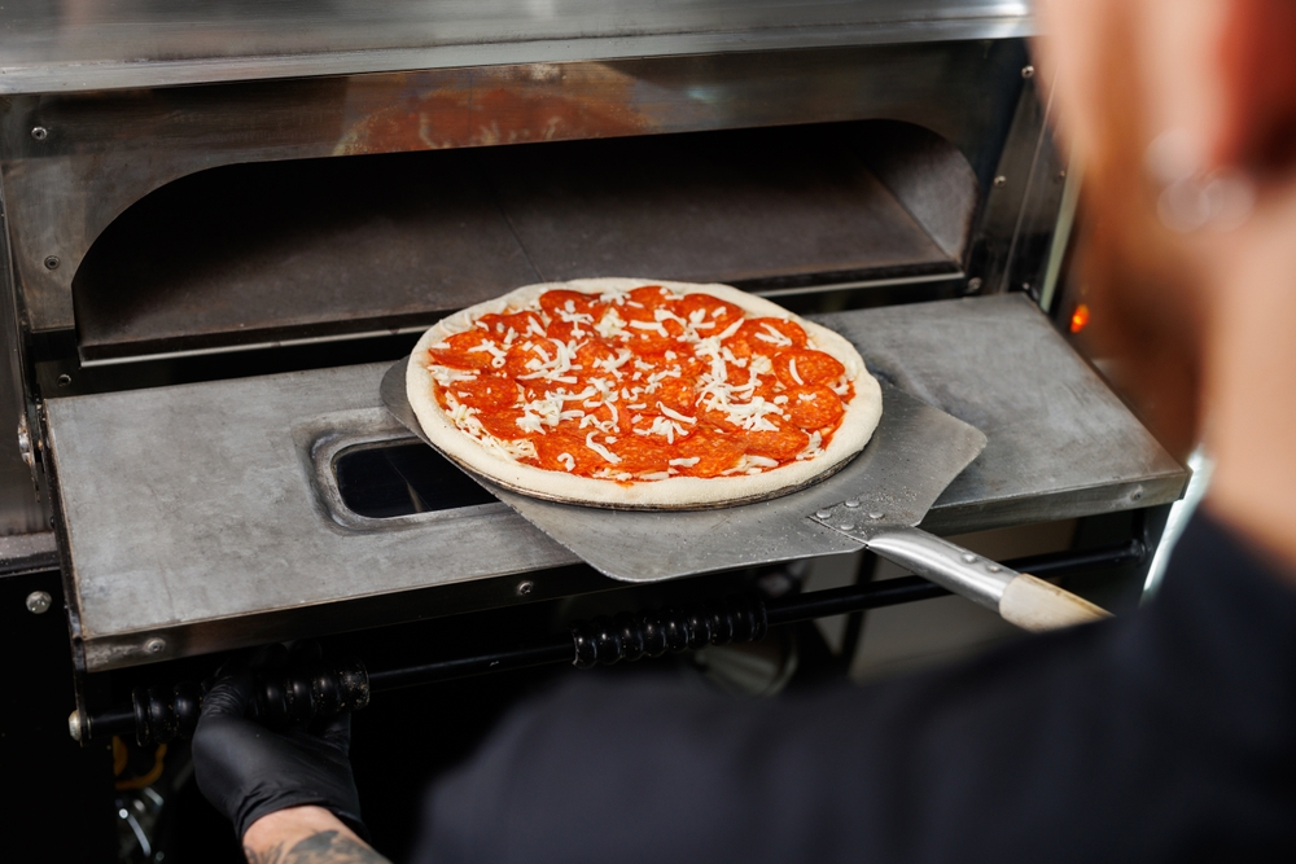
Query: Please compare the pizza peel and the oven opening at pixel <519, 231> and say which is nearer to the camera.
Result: The pizza peel.
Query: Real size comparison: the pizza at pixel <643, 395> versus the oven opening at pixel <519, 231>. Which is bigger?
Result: The oven opening.
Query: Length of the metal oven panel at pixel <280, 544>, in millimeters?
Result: 695 mm.
